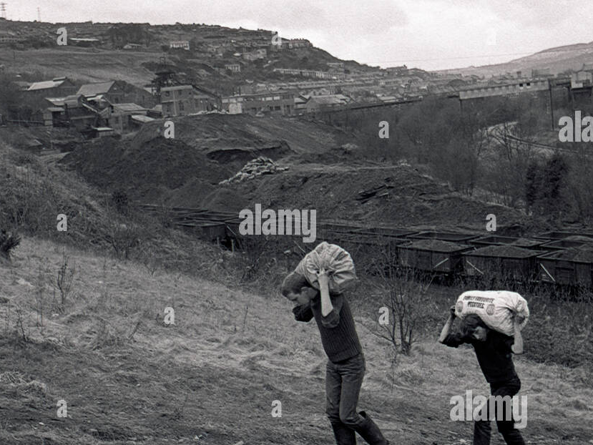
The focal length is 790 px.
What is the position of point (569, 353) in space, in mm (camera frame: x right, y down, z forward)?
(5307, 2546, 15498)

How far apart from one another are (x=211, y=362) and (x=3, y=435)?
4310 mm

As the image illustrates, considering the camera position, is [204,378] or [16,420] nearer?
[16,420]

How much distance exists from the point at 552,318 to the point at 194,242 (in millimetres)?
13527

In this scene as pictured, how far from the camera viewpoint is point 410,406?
937 centimetres

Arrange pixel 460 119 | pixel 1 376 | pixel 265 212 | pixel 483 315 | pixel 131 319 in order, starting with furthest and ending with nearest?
pixel 460 119 → pixel 265 212 → pixel 131 319 → pixel 1 376 → pixel 483 315

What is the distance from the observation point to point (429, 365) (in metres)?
12.5

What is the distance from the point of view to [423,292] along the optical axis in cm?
1749

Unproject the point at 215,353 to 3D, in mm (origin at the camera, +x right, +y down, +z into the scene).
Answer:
(-1116, 1811, 10862)

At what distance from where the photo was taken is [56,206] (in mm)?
27296

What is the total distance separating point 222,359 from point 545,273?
14153 mm

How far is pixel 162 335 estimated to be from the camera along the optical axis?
11567 mm

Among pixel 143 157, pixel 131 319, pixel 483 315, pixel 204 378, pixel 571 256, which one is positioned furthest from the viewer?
pixel 143 157

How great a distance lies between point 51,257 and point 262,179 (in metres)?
27.5

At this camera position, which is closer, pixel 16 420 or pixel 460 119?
pixel 16 420

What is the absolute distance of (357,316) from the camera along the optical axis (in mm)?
17106

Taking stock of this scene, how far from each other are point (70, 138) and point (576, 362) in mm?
54531

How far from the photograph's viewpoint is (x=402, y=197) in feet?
126

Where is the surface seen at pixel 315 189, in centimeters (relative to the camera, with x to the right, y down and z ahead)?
(100, -169, 4158)

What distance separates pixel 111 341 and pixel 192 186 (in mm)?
34128

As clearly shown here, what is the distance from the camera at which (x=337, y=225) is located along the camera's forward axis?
3146 centimetres

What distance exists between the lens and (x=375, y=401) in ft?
30.7

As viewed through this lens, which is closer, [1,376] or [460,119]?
[1,376]
